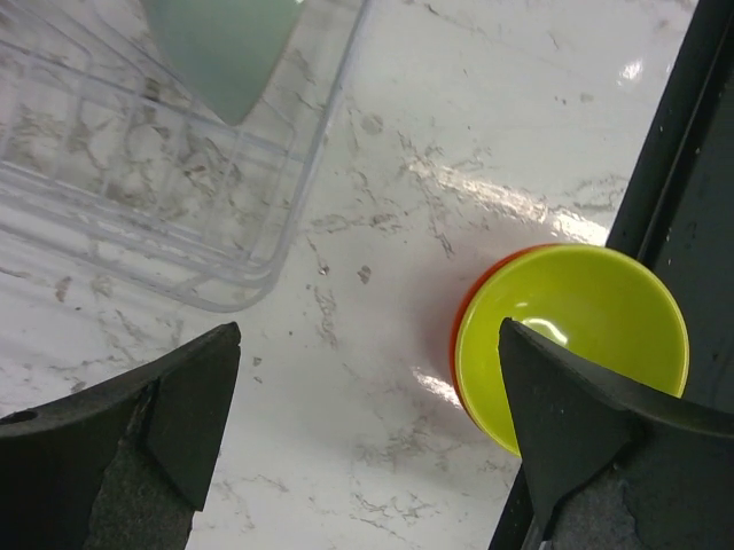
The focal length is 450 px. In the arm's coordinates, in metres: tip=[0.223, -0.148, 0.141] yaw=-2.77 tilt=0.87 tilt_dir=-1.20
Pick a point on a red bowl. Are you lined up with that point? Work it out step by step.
Red bowl: pixel (454, 332)
Where the gripper would land if lowered straight down: (369, 305)
Offset right in the picture ~ 0.044 m
Offset up in the picture ~ -0.011 m
Picture right, in the arm's axes = (cos(yaw), sin(yaw)) = (cos(-2.77), sin(-2.77)) = (-0.932, -0.363)
Picture up, in the arm's axes = (-sin(yaw), cos(yaw)) = (0.363, -0.932)
Move = offset right * picture right + offset up * picture up = 0.044 * (-0.932, -0.363) + (-0.011) * (0.363, -0.932) = (-0.045, -0.006) m
Goal = tip + move = (0.223, -0.148) + (-0.045, -0.006) = (0.178, -0.154) m
Length of the move = sqrt((-0.045)**2 + (-0.006)**2) = 0.045 m
Lined up (within 0.02 m)? 0.045 >= 0.02, so no
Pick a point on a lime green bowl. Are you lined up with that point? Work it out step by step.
Lime green bowl: pixel (590, 298)
Where the gripper would land if lowered straight down: (369, 305)
Offset right in the picture ~ 0.123 m
Offset up in the picture ~ 0.006 m
Picture right, in the arm's axes = (cos(yaw), sin(yaw)) = (cos(-2.77), sin(-2.77)) = (-0.932, -0.363)
Picture up, in the arm's axes = (-sin(yaw), cos(yaw)) = (0.363, -0.932)
Move = offset right * picture right + offset up * picture up = 0.123 * (-0.932, -0.363) + 0.006 * (0.363, -0.932) = (-0.112, -0.050) m
Goal = tip + move = (0.223, -0.148) + (-0.112, -0.050) = (0.111, -0.198) m
Length of the move = sqrt((-0.112)**2 + (-0.050)**2) = 0.123 m
Lined up (within 0.02 m)? 0.123 >= 0.02, so no
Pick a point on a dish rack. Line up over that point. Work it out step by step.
Dish rack: pixel (126, 180)
Where the gripper would land if lowered straight down: (369, 305)
Offset right in the picture ~ -0.147 m
Offset up in the picture ~ 0.077 m
Picture right, in the arm's axes = (cos(yaw), sin(yaw)) = (cos(-2.77), sin(-2.77)) = (-0.932, -0.363)
Picture up, in the arm's axes = (-sin(yaw), cos(yaw)) = (0.363, -0.932)
Move = offset right * picture right + offset up * picture up = -0.147 * (-0.932, -0.363) + 0.077 * (0.363, -0.932) = (0.165, -0.018) m
Goal = tip + move = (0.223, -0.148) + (0.165, -0.018) = (0.388, -0.166) m
Length of the move = sqrt(0.165**2 + (-0.018)**2) = 0.166 m
Lined up before the move (within 0.02 m)? 0.166 >= 0.02, so no
